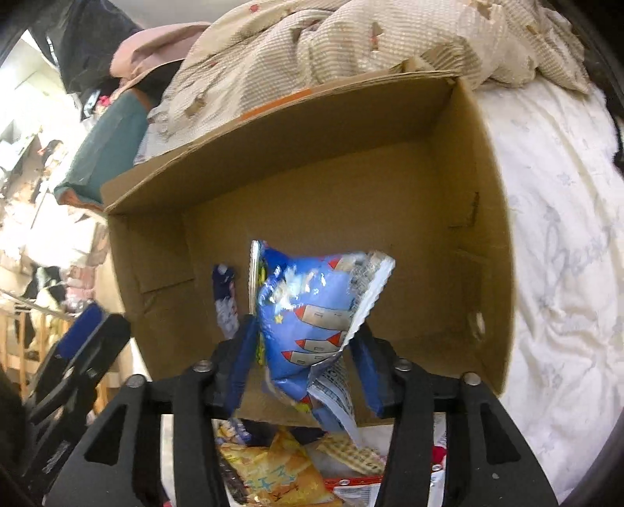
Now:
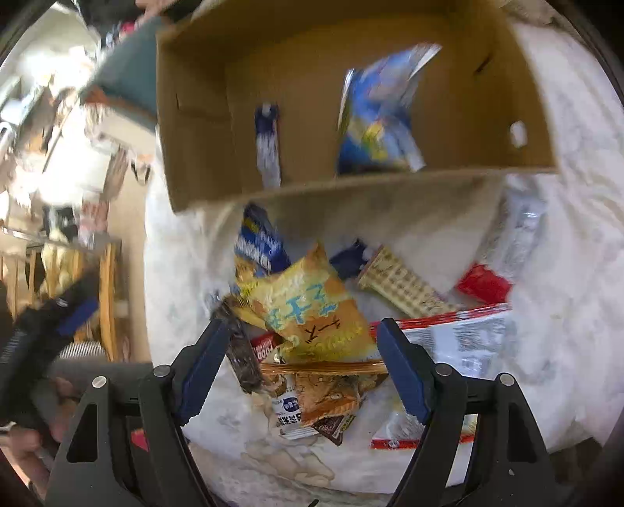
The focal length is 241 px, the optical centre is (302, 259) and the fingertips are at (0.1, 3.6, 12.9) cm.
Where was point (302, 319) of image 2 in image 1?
[270, 489]
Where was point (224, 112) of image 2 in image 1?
[186, 269]
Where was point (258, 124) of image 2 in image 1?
[215, 289]
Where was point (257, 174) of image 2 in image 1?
[223, 336]
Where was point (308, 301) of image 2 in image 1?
[273, 479]
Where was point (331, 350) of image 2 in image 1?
[293, 503]
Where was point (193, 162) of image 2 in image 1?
[164, 339]
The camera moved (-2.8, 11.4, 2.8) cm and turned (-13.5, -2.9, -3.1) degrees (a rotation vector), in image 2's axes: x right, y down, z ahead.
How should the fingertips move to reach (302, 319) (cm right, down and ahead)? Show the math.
Same point in image 1: (270, 489)
Lens distortion: too large to triangulate
Estimated depth ≈ 13.8 cm
Right of the camera = (x − centre x) × depth / focal length = (302 − 302) × 13.8 / 241 = 0.0 cm
Down from the camera = (y − centre y) × depth / focal length = (319 − 259) × 13.8 / 241 = 3.4 cm
From the fingertips = (right, down, depth) − fingertips = (0.0, 3.4, 13.8) − (0.1, 3.6, 12.9) = (-0.1, -0.2, 0.9) cm
Between the fingers? maybe
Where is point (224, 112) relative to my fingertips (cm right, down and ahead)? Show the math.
Same point in image 1: (186, 269)
Lens distortion: too large to triangulate
Estimated depth ≈ 22.6 cm
Right of the camera ≈ -8.8 cm
Down from the camera ≈ -16.7 cm
From the fingertips = (right, down, depth) − fingertips = (-8.8, -16.7, 22.6) − (0.1, 3.6, 12.9) = (-8.9, -20.3, 9.7) cm
Between the fingers? no
